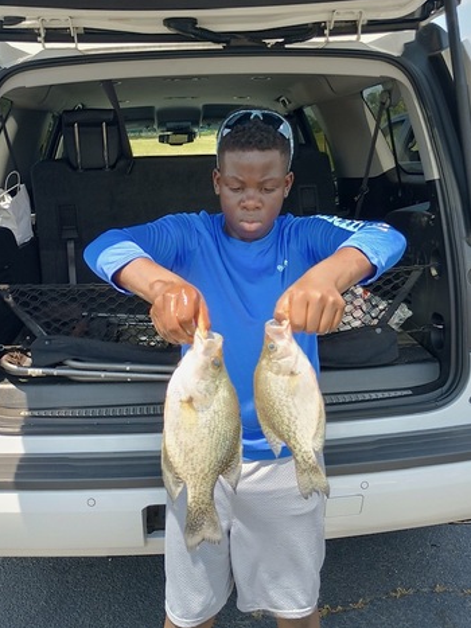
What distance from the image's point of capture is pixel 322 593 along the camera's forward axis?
287 cm

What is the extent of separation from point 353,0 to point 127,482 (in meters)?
1.60

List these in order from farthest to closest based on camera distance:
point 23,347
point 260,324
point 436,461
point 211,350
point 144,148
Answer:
1. point 144,148
2. point 23,347
3. point 436,461
4. point 260,324
5. point 211,350

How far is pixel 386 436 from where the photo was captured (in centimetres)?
234

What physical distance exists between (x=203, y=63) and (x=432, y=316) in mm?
1266

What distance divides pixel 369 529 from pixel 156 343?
114 cm

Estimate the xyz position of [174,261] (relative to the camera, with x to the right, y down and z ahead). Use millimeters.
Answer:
(-169, -145, 1947)

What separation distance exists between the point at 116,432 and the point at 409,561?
154cm

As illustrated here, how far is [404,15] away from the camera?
2.40 meters

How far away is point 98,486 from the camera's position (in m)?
2.09

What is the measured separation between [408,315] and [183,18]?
1503 millimetres

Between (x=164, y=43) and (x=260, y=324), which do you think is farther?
(x=164, y=43)

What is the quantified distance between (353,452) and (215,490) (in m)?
0.53

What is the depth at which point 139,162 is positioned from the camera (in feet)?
13.2

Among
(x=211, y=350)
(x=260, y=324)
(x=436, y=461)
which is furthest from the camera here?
(x=436, y=461)

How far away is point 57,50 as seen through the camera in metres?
2.38

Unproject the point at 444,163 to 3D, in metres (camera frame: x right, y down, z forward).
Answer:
(0.72, -0.52, 2.46)

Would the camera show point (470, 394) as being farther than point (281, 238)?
Yes

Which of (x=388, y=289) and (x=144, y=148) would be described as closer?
(x=388, y=289)

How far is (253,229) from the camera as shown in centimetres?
188

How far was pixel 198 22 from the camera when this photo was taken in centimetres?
224

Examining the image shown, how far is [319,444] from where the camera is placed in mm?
1494

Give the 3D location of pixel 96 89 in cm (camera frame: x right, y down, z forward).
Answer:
(-83, -134, 413)
